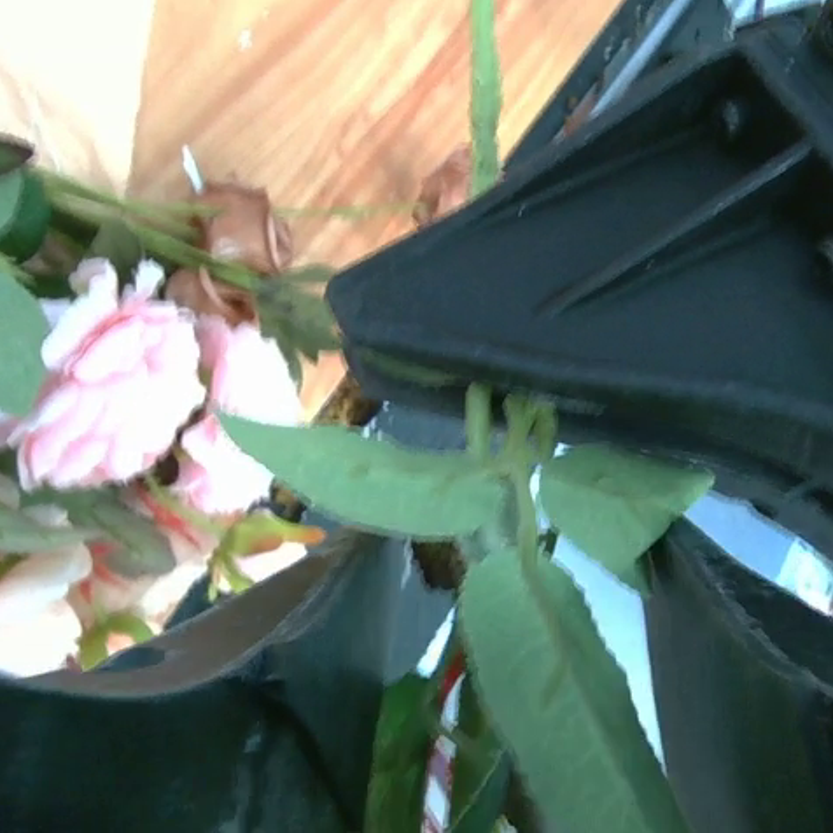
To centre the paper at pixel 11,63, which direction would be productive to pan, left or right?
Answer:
left
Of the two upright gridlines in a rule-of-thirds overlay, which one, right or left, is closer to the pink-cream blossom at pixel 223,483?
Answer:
left
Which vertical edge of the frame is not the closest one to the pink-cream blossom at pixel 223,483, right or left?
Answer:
right
